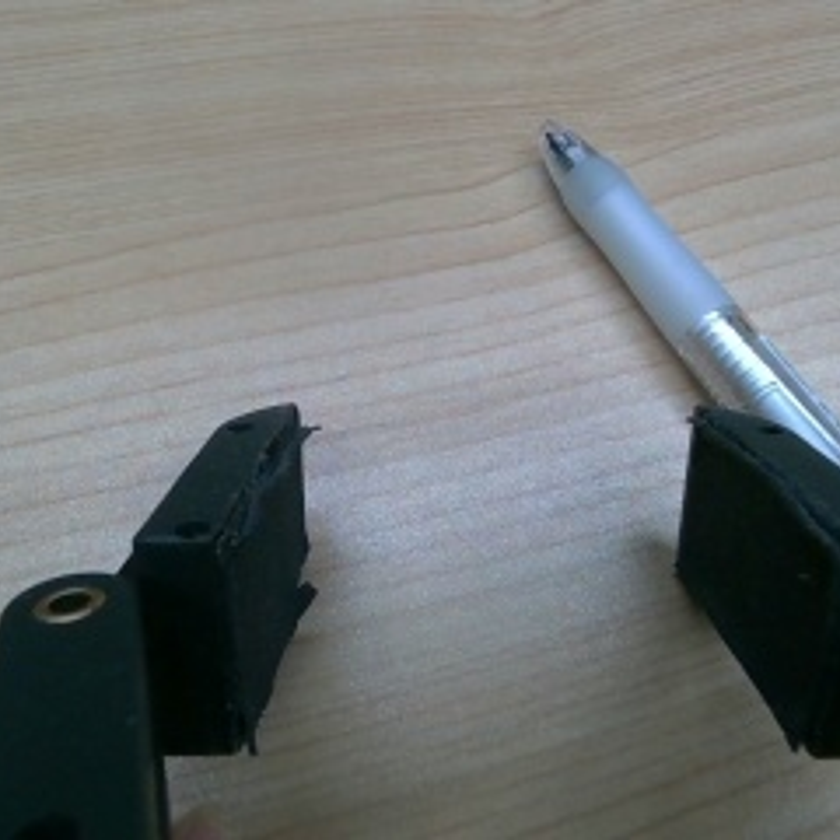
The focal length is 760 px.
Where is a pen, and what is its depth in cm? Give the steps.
Pixel: (656, 278)
Edge pixels: (677, 348), (733, 300)
Apparent size = √((733 - 677)² + (348 - 300)²) = 74 px
True size ≈ 1.2 cm
Distance from the camera = focal length × true size / apparent size = 760 × 1.2 / 74 = 12.3 cm
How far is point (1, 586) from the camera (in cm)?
10.7
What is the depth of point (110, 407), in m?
0.12
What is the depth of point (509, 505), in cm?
11.3
